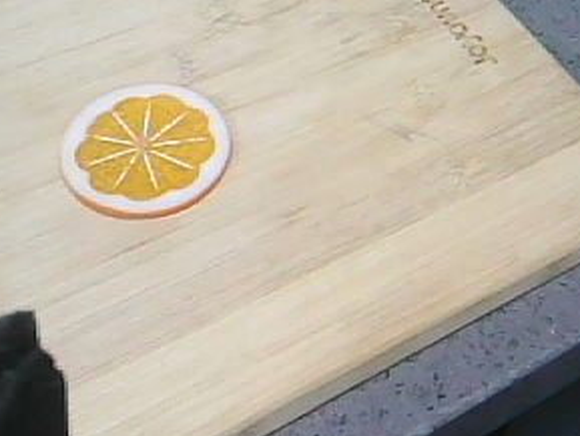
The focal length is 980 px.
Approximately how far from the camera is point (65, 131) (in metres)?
0.359

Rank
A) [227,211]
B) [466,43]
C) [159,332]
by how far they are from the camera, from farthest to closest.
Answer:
[466,43], [227,211], [159,332]

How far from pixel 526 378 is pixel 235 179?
0.393 ft

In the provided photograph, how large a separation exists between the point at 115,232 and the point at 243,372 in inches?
2.64

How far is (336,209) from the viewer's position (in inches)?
13.32

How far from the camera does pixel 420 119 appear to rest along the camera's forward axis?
1.178ft

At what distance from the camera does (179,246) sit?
13.05 inches

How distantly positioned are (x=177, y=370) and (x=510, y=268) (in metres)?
0.112

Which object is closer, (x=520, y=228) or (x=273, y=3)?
(x=520, y=228)

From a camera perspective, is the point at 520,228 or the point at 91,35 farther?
the point at 91,35

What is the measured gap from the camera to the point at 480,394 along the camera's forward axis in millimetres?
310

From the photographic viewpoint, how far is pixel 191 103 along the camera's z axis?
14.27 inches

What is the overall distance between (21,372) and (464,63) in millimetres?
298

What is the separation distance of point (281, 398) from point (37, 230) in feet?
0.328

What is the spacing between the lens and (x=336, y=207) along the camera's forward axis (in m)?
0.339

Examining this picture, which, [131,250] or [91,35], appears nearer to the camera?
[131,250]

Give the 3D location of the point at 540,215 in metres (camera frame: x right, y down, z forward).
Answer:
(0.087, 0.000, 0.334)

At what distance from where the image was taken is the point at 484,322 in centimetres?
32.4

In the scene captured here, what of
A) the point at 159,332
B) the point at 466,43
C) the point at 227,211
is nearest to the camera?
the point at 159,332

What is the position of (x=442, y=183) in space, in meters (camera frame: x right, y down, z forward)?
(0.053, -0.012, 0.343)

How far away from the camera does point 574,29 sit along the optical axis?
1.326 ft

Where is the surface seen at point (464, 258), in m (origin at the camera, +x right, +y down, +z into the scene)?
(0.058, 0.014, 0.327)
